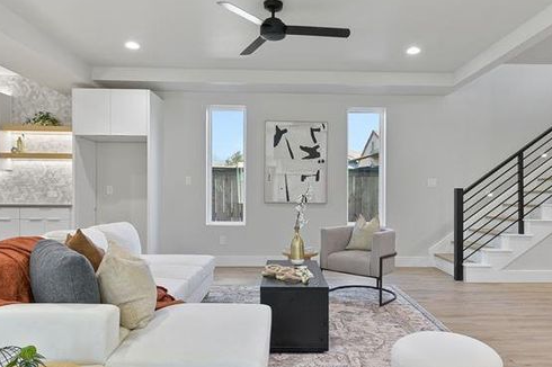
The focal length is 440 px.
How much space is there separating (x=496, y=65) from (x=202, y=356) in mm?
4666

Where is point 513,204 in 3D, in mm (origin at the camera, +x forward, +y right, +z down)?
(5909, 3231, 280)

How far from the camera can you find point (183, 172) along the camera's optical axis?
6639 millimetres

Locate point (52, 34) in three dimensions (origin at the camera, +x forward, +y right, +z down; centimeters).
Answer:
(465, -228, -153)

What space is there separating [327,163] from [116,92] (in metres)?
3.04

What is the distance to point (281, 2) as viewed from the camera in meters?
3.66

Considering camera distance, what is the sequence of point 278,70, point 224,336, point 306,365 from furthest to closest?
1. point 278,70
2. point 306,365
3. point 224,336

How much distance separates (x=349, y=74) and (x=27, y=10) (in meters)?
3.74

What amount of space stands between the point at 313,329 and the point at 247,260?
3553 millimetres

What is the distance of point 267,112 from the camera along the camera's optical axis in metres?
6.60

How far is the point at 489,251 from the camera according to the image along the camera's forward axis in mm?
5490

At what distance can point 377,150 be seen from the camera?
22.1ft

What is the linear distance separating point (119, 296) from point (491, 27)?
161 inches

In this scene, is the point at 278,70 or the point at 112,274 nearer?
the point at 112,274

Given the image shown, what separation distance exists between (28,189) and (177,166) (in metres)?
2.06

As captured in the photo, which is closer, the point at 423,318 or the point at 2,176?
the point at 423,318

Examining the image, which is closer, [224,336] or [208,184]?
[224,336]

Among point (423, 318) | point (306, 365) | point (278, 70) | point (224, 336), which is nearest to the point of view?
point (224, 336)

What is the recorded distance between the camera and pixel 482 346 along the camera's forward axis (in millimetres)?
2004

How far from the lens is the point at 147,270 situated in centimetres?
238

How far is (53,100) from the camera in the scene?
6.45 m

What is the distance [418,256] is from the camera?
6.56m

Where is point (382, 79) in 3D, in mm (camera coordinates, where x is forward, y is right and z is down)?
(5985, 1459, -1422)
